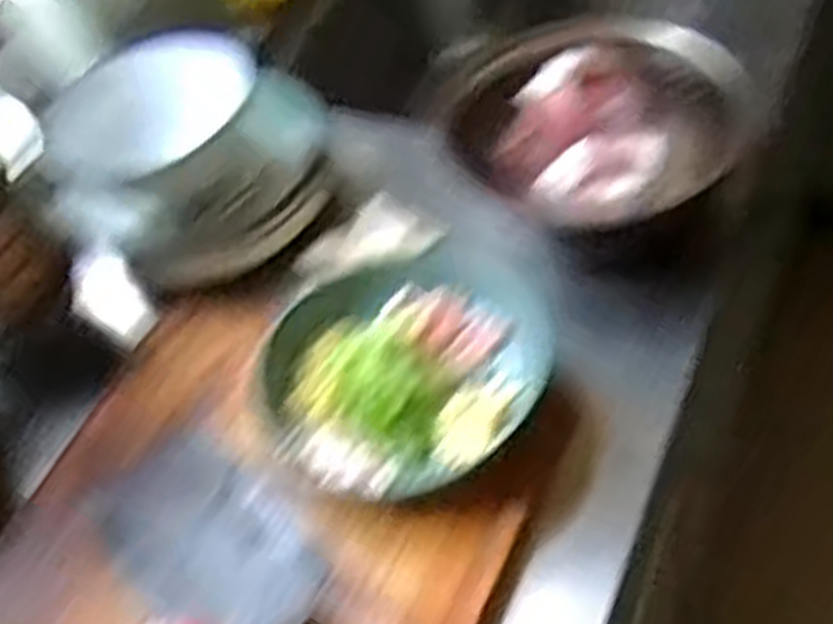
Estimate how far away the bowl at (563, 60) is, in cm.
84.2
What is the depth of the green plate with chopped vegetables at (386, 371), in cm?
72.0
